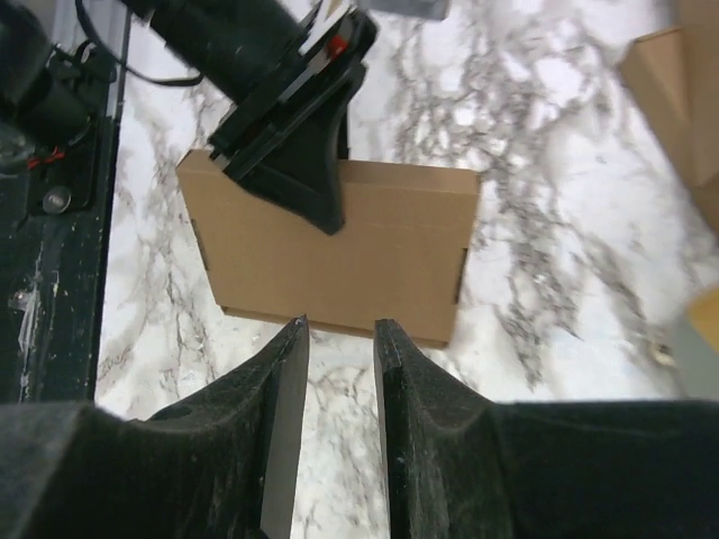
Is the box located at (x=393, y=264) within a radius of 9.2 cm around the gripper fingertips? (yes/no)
no
